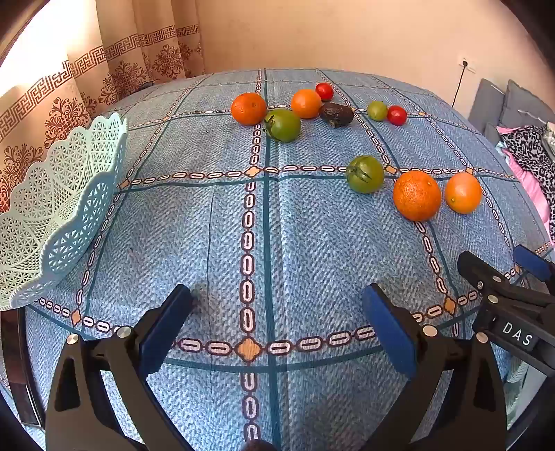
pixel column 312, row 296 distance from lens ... 4in
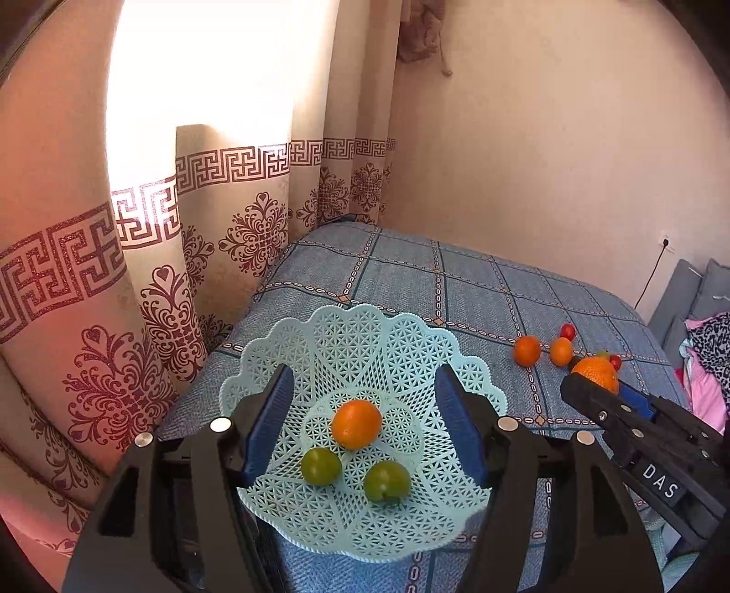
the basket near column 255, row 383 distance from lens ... 8in
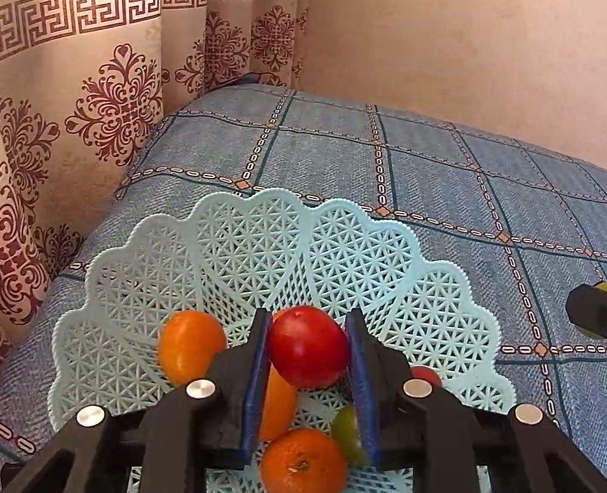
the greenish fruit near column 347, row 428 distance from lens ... 6in
